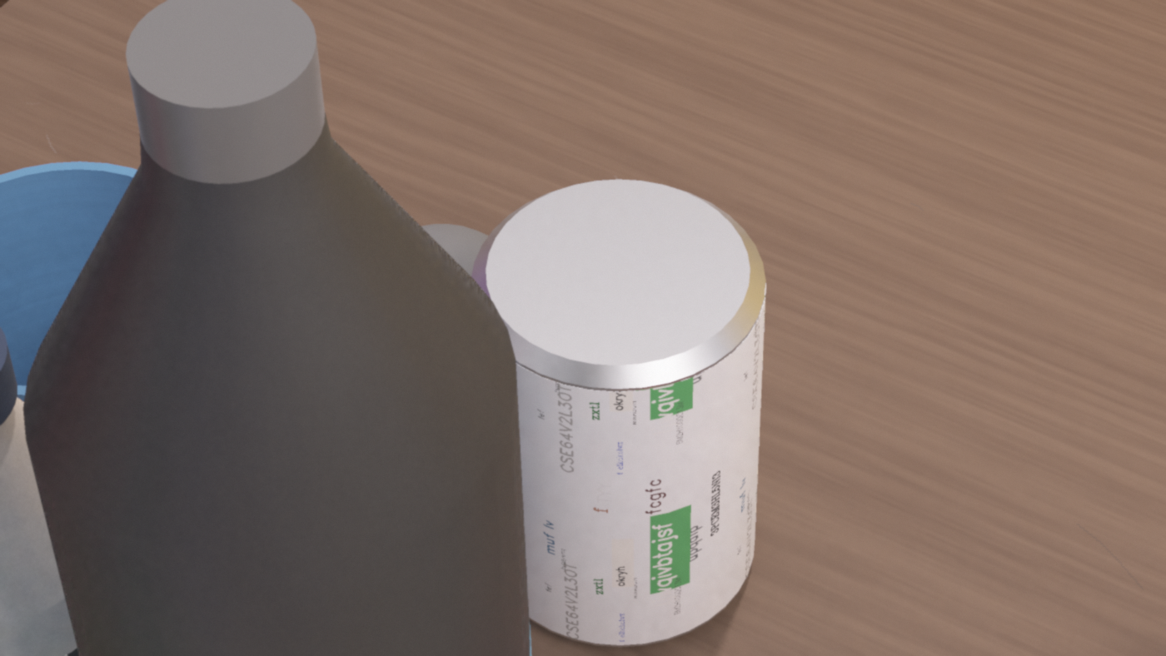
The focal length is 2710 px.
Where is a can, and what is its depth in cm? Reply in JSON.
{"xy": [632, 405], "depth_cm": 65.9}
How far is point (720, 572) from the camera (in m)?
0.723
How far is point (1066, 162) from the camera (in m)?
0.864
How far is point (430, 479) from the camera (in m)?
0.461
